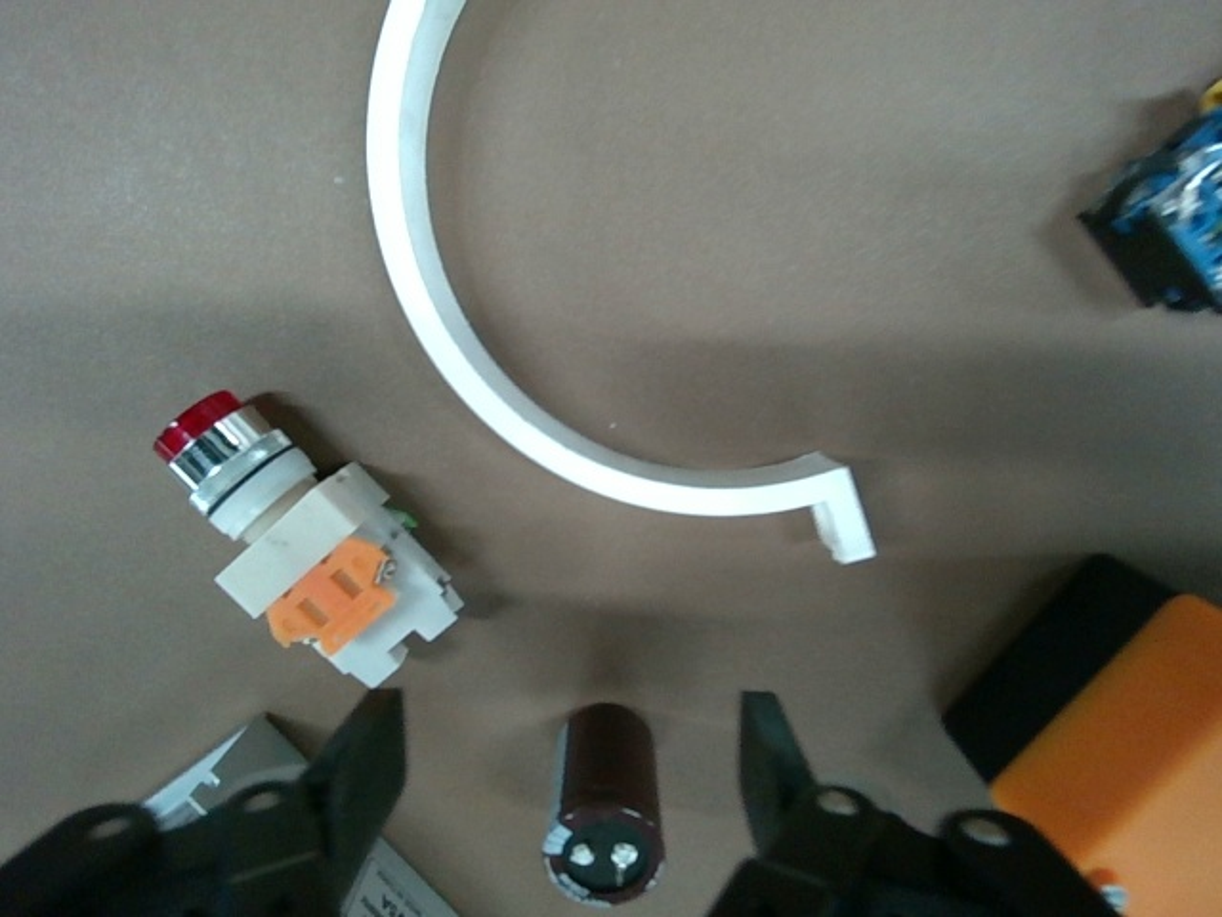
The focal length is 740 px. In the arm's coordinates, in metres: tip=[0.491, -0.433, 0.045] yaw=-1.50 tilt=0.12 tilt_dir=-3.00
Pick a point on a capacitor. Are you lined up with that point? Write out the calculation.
Capacitor: pixel (610, 801)
Where the gripper would land: (580, 642)
Offset right in the image ≈ 0.008 m
Offset up in the image ≈ -0.022 m
Image right, in the arm's axes = (cos(yaw), sin(yaw)) = (cos(-1.50), sin(-1.50)) = (0.071, -0.997)
Image up, in the arm's axes = (-sin(yaw), cos(yaw)) = (0.997, 0.071)
Move = offset right × image right + offset up × image up = 0.008 × (0.071, -0.997) + (-0.022) × (0.997, 0.071) = (-0.021, -0.010) m
Goal = tip + move = (0.491, -0.433) + (-0.021, -0.010) = (0.470, -0.443) m
Distance to move = √((-0.021)² + (-0.010)²) = 0.023 m
Lined up (within 0.02 m)? 0.023 ≥ 0.02, so no
